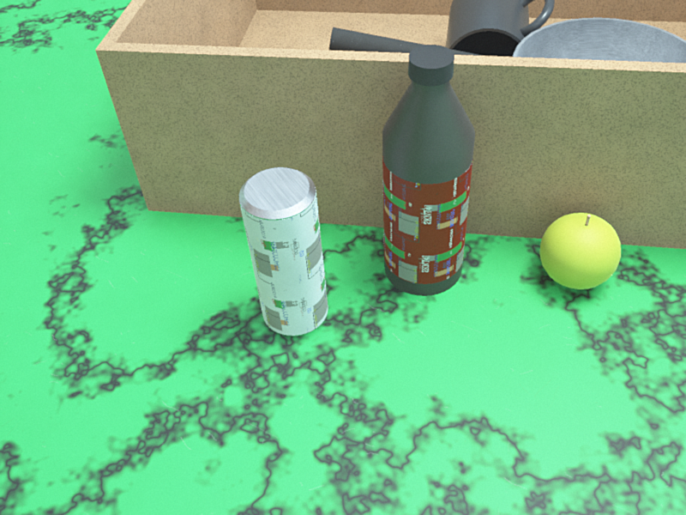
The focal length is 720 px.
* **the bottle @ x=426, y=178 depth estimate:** 0.507 m
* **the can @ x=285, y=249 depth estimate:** 0.501 m
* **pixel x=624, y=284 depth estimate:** 0.595 m
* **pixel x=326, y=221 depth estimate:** 0.663 m
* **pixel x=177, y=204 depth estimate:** 0.678 m
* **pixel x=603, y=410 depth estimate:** 0.515 m
